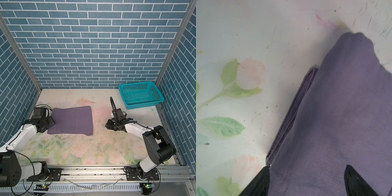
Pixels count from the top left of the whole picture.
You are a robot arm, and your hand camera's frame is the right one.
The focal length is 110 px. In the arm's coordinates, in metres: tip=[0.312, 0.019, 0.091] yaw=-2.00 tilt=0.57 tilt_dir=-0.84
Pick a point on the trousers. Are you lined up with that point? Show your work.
Trousers: at (365, 118)
Going straight down, the gripper lands at: (295, 139)
Gap right in the picture ≈ 0.096 m
Gap up in the picture ≈ 0.031 m
Picture right, in the arm's axes = (cos(yaw), sin(yaw)) = (cos(-2.00), sin(-2.00)) = (-0.416, -0.909)
Picture up, in the arm's axes = (-sin(yaw), cos(yaw)) = (0.909, -0.416)
Move = gap right × picture right + gap up × picture up = 0.096 × (-0.416, -0.909) + 0.031 × (0.909, -0.416) = (-0.012, -0.100) m
Target = tip + move = (0.312, 0.019) + (-0.012, -0.100) = (0.300, -0.081) m
Distance to move = √((-0.012)² + (-0.100)²) = 0.101 m
Lined up (within 0.02 m)? 0.101 ≥ 0.02, so no
